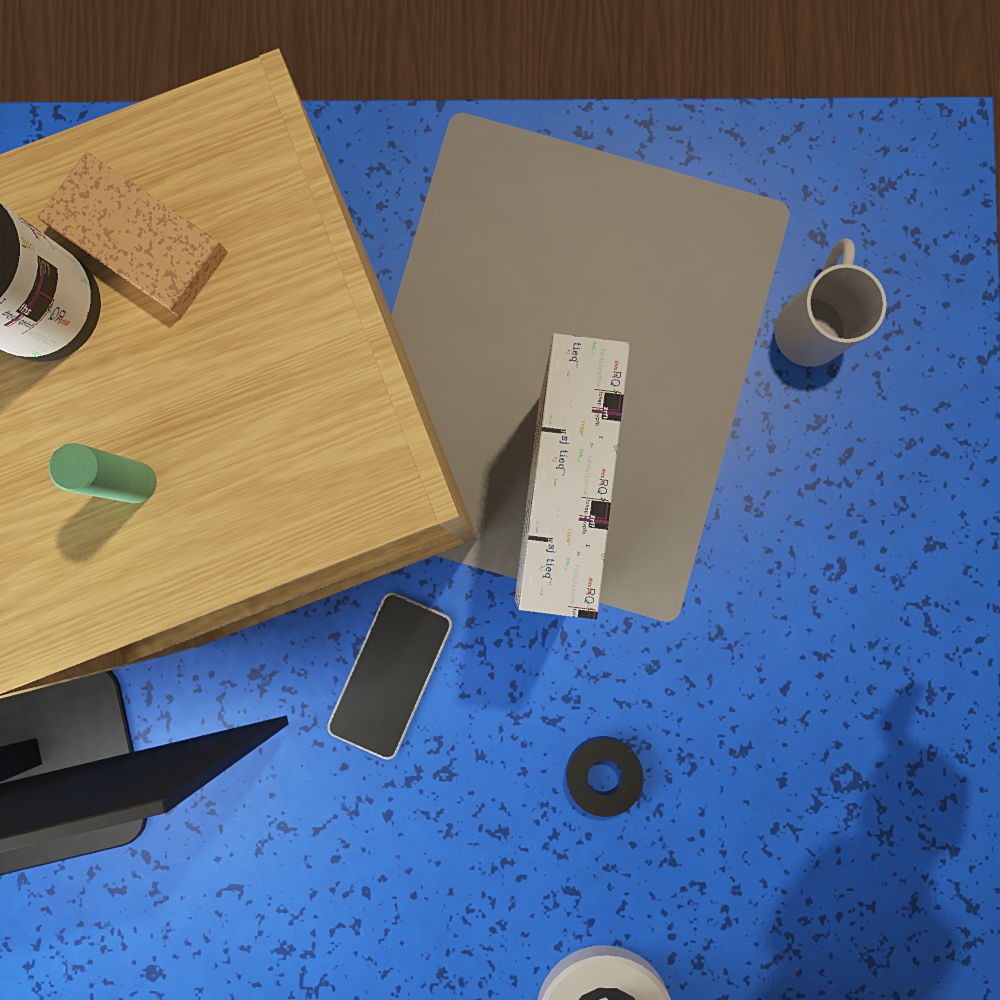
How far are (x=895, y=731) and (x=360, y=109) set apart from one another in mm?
783

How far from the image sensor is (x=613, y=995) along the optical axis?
0.952 m

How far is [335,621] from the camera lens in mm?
1025

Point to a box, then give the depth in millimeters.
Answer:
(572, 477), 751 millimeters

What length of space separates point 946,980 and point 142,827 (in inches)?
29.77

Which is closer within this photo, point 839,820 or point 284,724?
point 284,724

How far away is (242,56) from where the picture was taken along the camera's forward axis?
202.7 centimetres

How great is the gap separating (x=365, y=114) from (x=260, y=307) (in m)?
0.537

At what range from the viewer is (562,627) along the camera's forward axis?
1.025m

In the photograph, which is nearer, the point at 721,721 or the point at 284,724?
the point at 284,724

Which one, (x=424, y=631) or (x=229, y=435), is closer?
(x=229, y=435)

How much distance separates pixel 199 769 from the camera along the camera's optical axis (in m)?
0.687

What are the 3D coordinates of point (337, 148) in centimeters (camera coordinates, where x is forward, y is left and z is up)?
(105.5, 15.8, 34.1)

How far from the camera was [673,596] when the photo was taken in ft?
3.366

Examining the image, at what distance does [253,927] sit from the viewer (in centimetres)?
100.8

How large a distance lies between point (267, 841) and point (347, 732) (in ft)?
0.415

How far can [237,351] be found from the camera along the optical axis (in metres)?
0.591

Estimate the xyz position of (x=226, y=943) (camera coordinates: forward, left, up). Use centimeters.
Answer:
(100.7, 25.3, -41.1)
